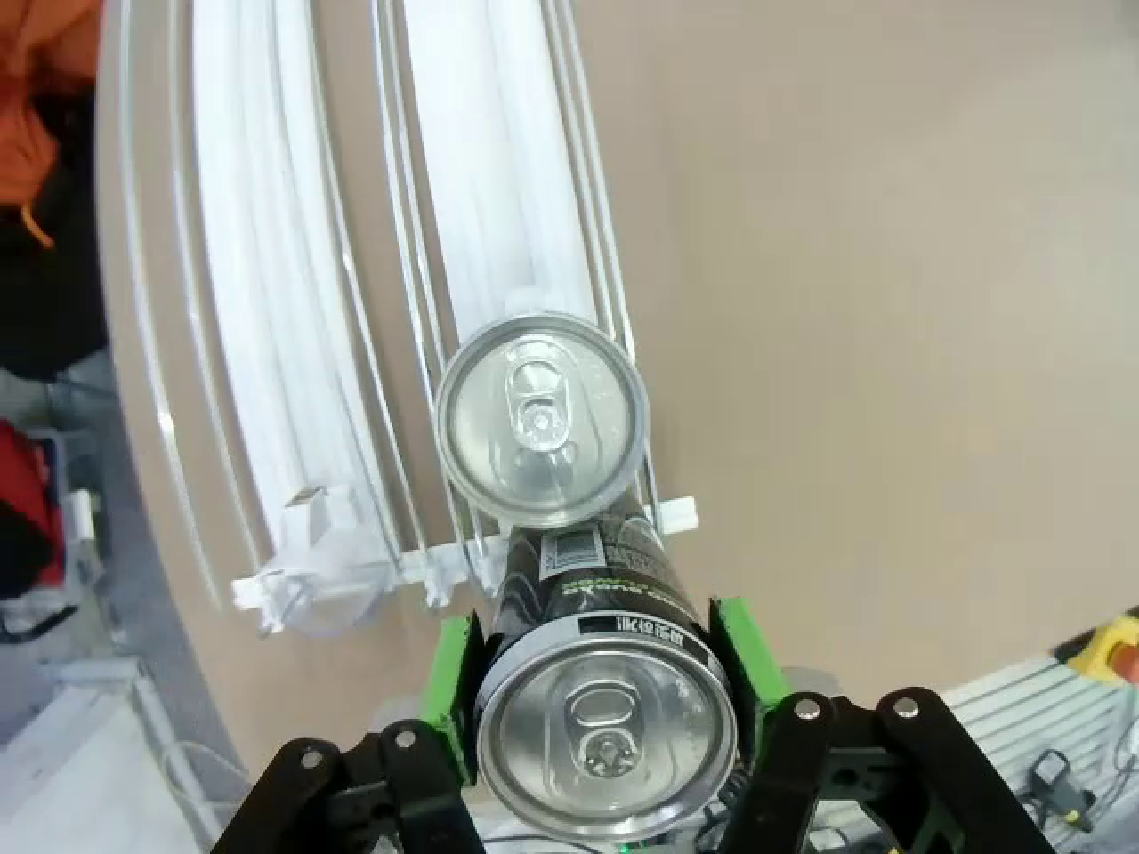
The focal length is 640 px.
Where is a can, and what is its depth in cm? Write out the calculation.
Position in the image: (602, 703)
Edge pixels: (478, 715), (707, 644)
Size in the image = sqrt((707 - 478)^2 + (715 - 644)^2) = 240 px
Real size: about 4.7 cm
Depth = focal length * real size / size in the image = 640 * 4.7 / 240 = 12.5 cm
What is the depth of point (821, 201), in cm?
29.8
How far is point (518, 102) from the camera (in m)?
0.273
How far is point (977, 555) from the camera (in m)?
0.351
